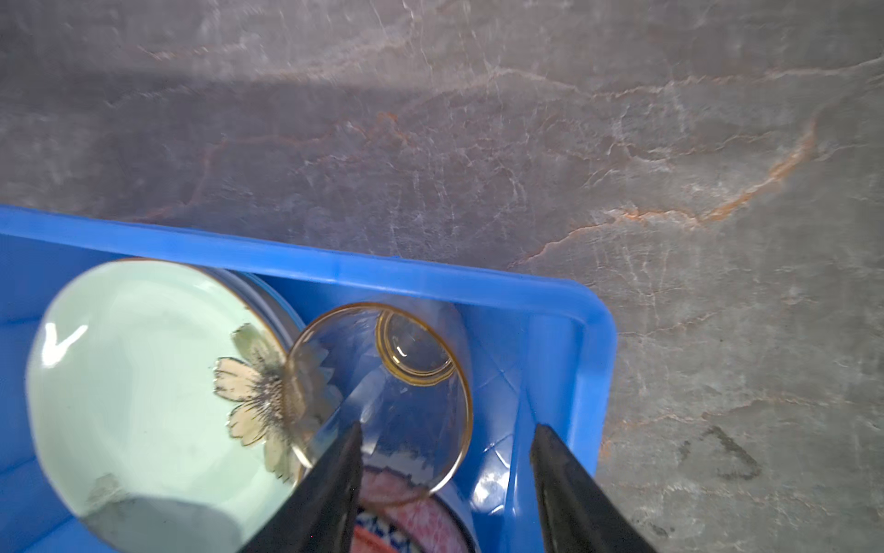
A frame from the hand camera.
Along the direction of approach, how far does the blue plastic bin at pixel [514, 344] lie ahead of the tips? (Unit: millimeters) Looking down the gripper's axis, the fingertips are behind the blue plastic bin by 103 mm.
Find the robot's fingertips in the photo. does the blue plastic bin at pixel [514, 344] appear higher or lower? The blue plastic bin at pixel [514, 344] is higher in the photo.
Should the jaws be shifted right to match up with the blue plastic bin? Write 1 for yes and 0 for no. 1
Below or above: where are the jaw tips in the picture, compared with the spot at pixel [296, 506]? The jaw tips appear above the spot at pixel [296, 506] in the picture.
